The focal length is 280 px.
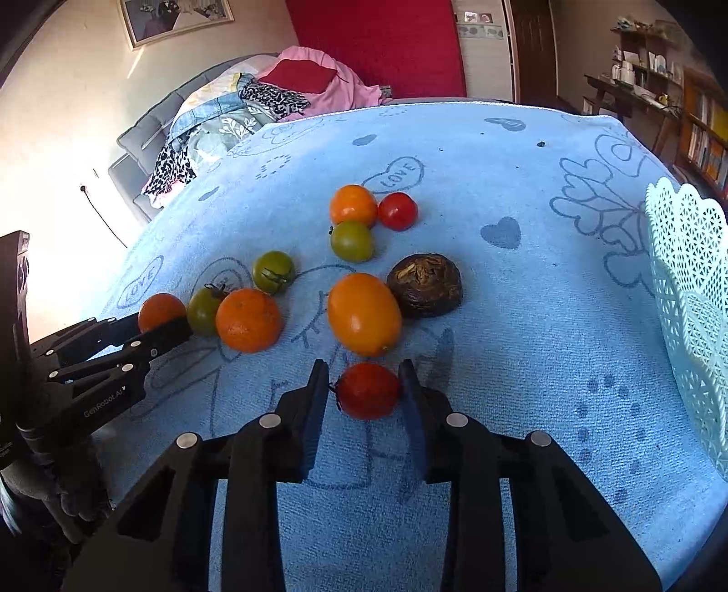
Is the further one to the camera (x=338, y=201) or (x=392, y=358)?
(x=338, y=201)

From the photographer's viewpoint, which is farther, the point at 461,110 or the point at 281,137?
the point at 281,137

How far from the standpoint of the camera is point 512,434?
0.102 metres

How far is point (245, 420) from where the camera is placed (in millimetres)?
134

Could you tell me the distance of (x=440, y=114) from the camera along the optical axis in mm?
370

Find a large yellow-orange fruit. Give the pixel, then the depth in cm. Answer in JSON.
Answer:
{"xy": [364, 314], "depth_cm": 12.7}

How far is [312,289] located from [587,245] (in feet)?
0.661

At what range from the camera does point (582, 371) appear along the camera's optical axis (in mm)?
107

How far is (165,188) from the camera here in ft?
3.738

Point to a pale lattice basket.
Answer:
[687,292]

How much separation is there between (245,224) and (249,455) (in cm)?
24.3

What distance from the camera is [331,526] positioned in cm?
9.3

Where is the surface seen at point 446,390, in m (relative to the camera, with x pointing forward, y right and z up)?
(0.124, 0.041, -0.044)

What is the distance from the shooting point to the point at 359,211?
19.2 cm

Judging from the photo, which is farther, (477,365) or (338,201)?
(338,201)

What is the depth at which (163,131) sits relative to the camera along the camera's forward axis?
45.86 inches

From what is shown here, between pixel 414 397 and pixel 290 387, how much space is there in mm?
77

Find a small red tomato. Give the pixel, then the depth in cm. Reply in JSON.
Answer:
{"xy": [367, 390], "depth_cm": 10.8}

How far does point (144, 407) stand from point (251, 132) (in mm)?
1074

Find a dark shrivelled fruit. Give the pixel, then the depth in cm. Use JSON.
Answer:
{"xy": [426, 285], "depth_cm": 13.9}

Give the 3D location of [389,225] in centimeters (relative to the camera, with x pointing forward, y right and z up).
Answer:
(19.6, 2.0, 5.3)
